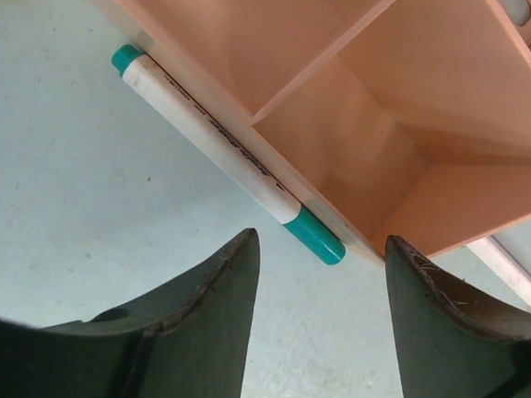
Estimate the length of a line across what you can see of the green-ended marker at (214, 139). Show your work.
Real size ~ 12.3 cm
Edges: (117, 51), (343, 256)
Size in pixels = sqrt((343 - 117)**2 + (256 - 51)**2) = 305 px
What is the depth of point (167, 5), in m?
0.138
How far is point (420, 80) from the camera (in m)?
0.152
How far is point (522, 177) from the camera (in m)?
0.144
